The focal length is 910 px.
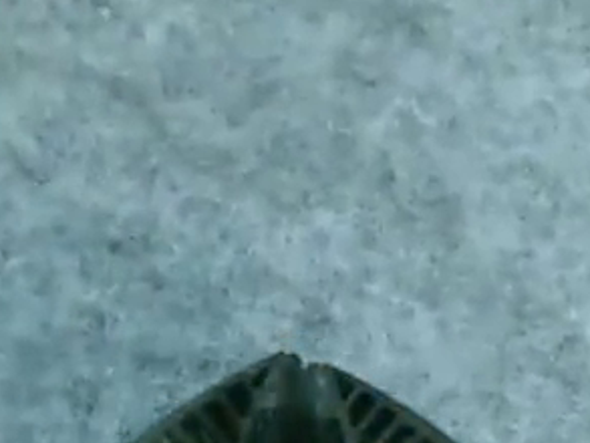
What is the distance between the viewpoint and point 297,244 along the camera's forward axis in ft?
0.502

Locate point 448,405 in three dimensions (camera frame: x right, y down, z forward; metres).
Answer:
(0.025, 0.030, 0.145)

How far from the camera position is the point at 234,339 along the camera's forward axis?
0.490ft

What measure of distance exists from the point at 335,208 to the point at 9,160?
2.22 inches

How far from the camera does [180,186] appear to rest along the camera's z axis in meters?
0.157

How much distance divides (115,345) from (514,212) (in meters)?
0.070

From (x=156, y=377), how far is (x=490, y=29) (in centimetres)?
8.5

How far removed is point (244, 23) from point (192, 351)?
0.060m

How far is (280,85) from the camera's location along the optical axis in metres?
0.161

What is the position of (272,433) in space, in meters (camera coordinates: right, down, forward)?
(-0.003, 0.026, 0.113)

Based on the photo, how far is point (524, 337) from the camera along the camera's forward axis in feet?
0.482

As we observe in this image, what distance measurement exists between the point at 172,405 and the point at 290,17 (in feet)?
0.235

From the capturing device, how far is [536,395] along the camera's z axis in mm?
144

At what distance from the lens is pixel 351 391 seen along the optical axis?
0.117 metres

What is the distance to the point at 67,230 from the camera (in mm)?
156

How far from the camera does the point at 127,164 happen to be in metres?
0.159

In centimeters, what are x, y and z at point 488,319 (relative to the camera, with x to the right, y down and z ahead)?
(3.2, 1.6, 14.8)
